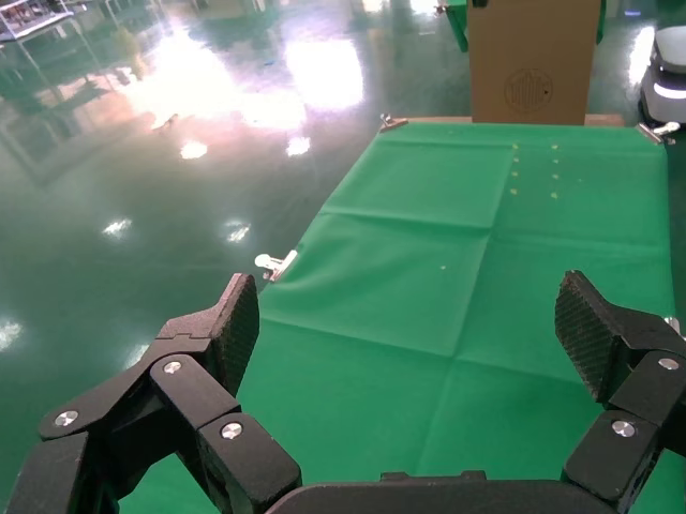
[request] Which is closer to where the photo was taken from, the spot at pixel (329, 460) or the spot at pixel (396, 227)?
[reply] The spot at pixel (329, 460)
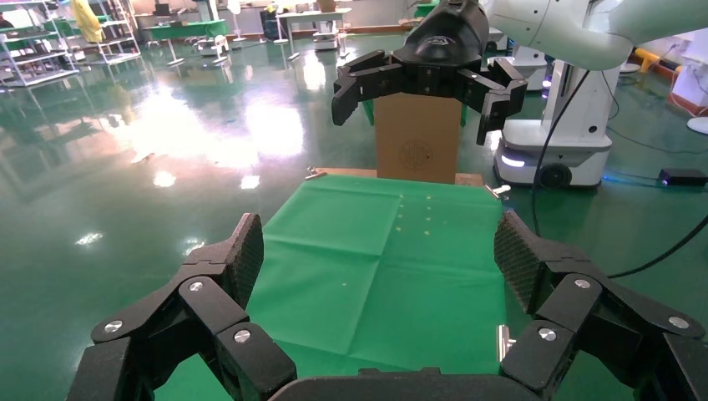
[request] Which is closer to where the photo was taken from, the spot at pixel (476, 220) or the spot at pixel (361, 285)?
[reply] The spot at pixel (361, 285)
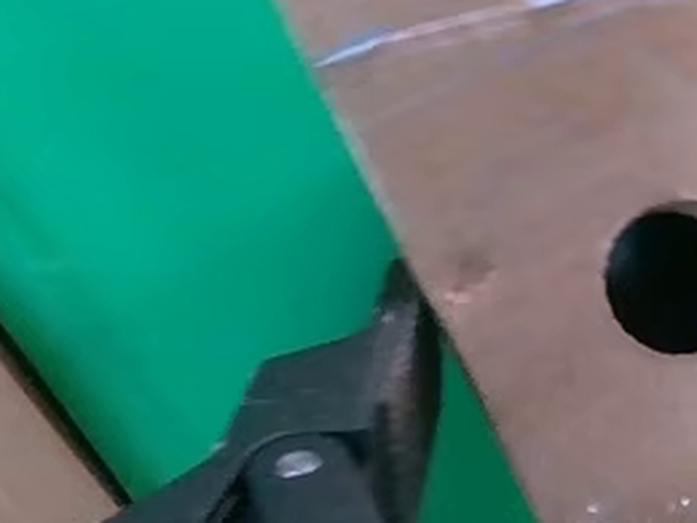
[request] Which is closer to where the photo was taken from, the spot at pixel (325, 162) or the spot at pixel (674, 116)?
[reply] The spot at pixel (674, 116)
